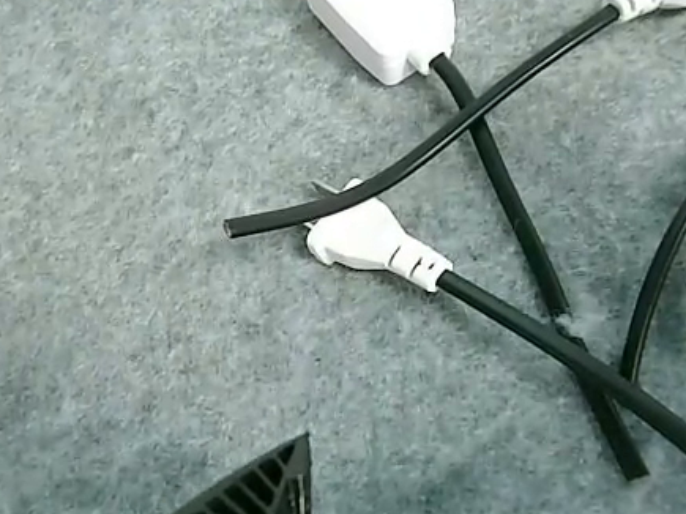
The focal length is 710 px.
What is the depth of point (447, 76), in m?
0.205
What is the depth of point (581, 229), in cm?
19.0
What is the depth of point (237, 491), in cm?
11.1
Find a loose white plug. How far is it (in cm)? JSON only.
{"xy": [377, 237], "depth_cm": 18.9}
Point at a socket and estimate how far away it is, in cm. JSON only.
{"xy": [385, 14], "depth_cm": 21.0}
